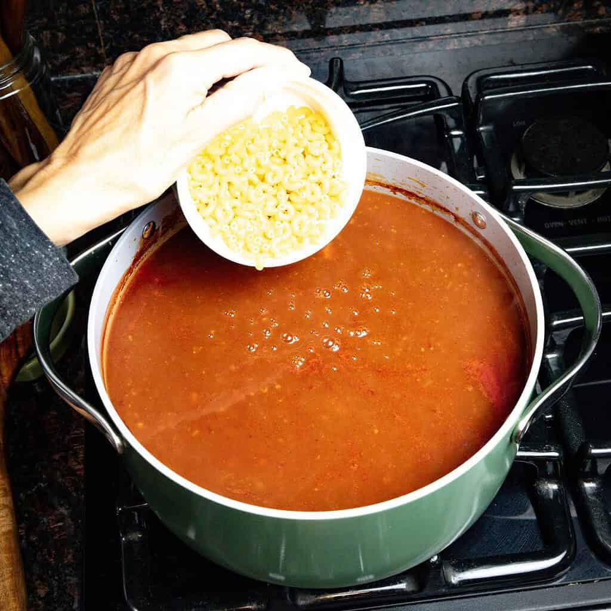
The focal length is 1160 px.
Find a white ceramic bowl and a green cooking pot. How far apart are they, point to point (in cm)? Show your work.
White ceramic bowl: at (348, 149), depth: about 69.3 cm
Green cooking pot: at (342, 529), depth: about 59.3 cm
Gap in the image plane: about 20.7 cm
Depth gap = 69.3 - 59.3 = 10.0 cm
Straight-line distance = sqrt(gap in the image plane^2 + depth gap^2) = sqrt(20.7^2 + 10.0^2) = 23.0 cm
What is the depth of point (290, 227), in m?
0.69
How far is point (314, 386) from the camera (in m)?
0.68
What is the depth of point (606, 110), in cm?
86.7
